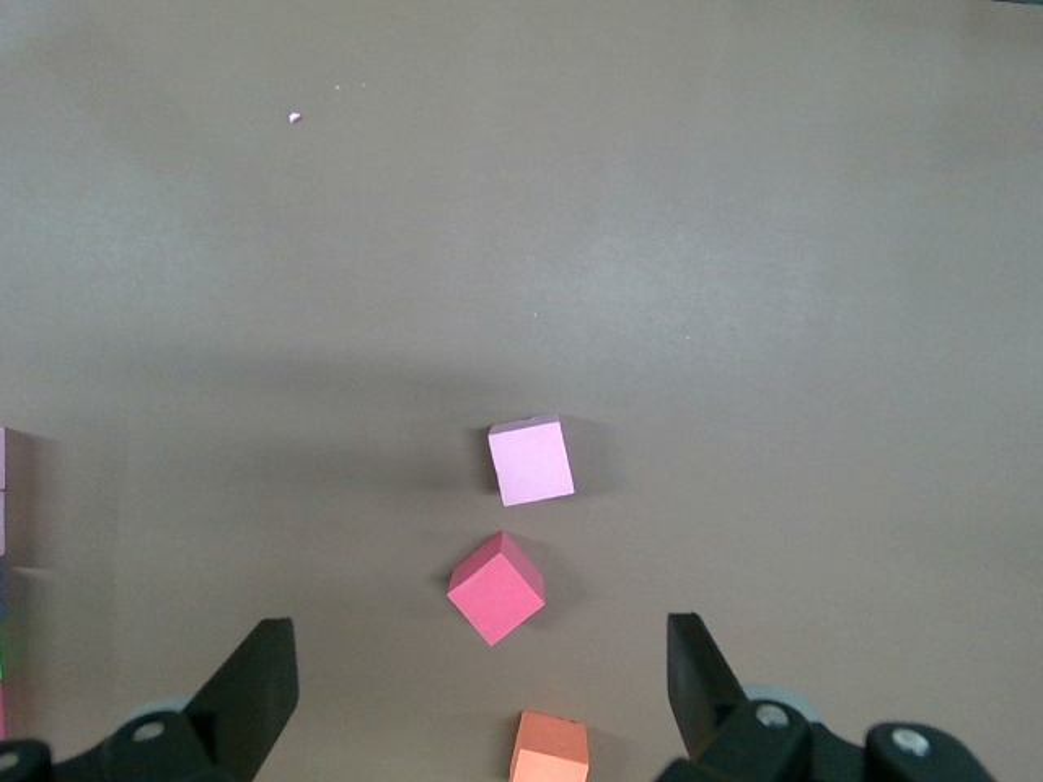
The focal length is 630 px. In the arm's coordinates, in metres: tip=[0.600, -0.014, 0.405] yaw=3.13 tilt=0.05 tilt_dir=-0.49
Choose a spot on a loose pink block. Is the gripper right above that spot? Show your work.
Loose pink block: at (530, 461)
Where the gripper would land: (528, 427)
Error right in the picture ≈ 0.001 m
Error up in the picture ≈ -0.028 m
Picture right, in the arm's axes = (cos(yaw), sin(yaw)) = (cos(3.13), sin(3.13)) = (-1.000, 0.012)
Picture up, in the arm's axes = (-sin(yaw), cos(yaw)) = (-0.012, -1.000)
Move = error right · picture right + error up · picture up = 0.001 · (-1.000, 0.012) + (-0.028) · (-0.012, -1.000) = (-0.001, 0.028) m
New position = tip + move = (0.600, -0.014) + (-0.001, 0.028) = (0.599, 0.014) m
Length of the move = √((-0.001)² + 0.028²) = 0.028 m
Lined up (within 0.02 m)? 0.028 ≥ 0.02, so no
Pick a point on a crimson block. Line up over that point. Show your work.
Crimson block: at (496, 588)
Where the gripper would land: (528, 427)
Error right in the picture ≈ -0.027 m
Error up in the picture ≈ -0.135 m
Picture right, in the arm's axes = (cos(yaw), sin(yaw)) = (cos(3.13), sin(3.13)) = (-1.000, 0.012)
Picture up, in the arm's axes = (-sin(yaw), cos(yaw)) = (-0.012, -1.000)
Move = error right · picture right + error up · picture up = -0.027 · (-1.000, 0.012) + (-0.135) · (-0.012, -1.000) = (0.029, 0.135) m
New position = tip + move = (0.600, -0.014) + (0.029, 0.135) = (0.629, 0.121) m
Length of the move = √(0.029² + 0.135²) = 0.138 m
Lined up before the move (within 0.02 m)? 0.138 ≥ 0.02, so no
